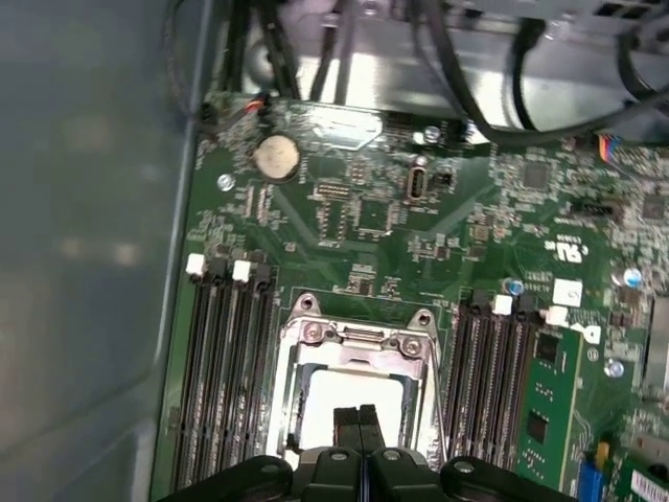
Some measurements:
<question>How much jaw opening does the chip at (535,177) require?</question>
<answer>0.012 meters</answer>
